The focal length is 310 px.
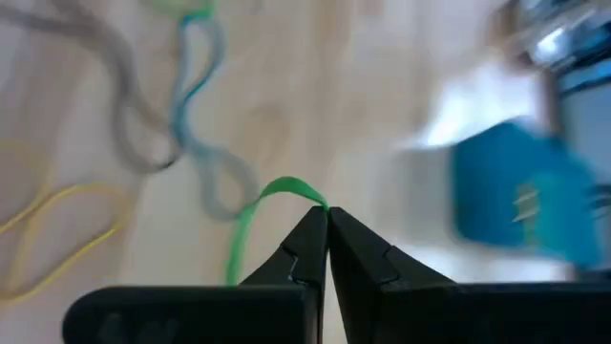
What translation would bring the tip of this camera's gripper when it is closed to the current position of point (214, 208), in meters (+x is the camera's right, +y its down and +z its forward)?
(-0.067, 0.006, 0.086)

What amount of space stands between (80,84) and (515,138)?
38.2 cm

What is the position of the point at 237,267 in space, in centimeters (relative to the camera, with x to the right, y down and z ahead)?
(-4.2, 6.1, 19.7)

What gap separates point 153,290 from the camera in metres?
0.03

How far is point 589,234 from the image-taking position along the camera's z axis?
360 mm

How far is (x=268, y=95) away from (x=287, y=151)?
0.146 feet

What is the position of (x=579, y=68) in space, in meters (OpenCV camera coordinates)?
(0.483, -0.179, 0.541)

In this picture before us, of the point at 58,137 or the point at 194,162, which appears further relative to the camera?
the point at 194,162

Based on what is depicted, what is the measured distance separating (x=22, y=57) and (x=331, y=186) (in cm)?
20.2

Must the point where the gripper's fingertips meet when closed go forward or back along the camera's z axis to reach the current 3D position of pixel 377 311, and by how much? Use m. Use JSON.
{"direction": "back", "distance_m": 0.047}

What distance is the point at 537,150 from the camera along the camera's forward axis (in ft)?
1.14

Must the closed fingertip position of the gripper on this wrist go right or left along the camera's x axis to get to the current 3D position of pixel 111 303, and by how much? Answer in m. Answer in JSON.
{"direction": "left", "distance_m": 0.032}

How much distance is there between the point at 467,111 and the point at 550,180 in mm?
144

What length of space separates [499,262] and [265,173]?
0.31 meters

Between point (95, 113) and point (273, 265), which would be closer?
point (273, 265)

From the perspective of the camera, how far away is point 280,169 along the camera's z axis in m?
0.23

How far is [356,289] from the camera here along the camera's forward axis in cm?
7.5

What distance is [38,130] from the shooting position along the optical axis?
15.5cm

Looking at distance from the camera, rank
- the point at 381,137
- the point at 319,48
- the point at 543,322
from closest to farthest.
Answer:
the point at 543,322
the point at 319,48
the point at 381,137

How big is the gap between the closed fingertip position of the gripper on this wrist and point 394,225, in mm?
188

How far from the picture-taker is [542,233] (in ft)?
1.29

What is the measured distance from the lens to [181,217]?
0.605ft

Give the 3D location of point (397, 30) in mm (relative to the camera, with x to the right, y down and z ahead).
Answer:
(103, -154, 340)

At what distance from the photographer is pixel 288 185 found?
0.750 ft

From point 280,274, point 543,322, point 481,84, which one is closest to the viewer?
point 543,322

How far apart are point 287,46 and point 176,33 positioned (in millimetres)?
87

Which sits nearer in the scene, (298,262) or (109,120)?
(298,262)
